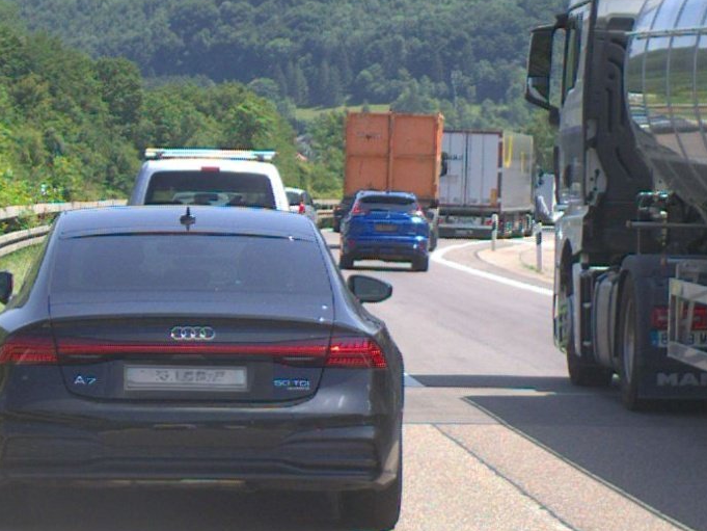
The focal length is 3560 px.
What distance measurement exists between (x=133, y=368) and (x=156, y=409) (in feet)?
0.65

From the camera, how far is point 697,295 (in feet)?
77.7

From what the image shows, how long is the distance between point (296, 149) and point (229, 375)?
1820cm

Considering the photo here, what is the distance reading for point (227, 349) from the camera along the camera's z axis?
1440 cm

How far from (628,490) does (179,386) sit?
4010 millimetres

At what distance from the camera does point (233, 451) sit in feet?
47.0

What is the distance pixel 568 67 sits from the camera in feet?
94.8

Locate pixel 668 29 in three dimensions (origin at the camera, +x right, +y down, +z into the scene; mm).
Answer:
(2247, -1670, 25498)

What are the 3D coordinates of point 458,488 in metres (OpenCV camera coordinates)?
(0.52, 1.10, 17.68)

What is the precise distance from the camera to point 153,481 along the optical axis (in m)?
14.4

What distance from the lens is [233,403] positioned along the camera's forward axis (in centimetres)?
1448

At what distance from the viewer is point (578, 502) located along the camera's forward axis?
17179mm

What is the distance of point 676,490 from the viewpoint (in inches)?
702

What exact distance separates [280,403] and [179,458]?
480 mm

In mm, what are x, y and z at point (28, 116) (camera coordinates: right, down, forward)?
(-5373, -2432, 58664)

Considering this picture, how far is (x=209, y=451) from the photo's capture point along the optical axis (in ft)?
47.0
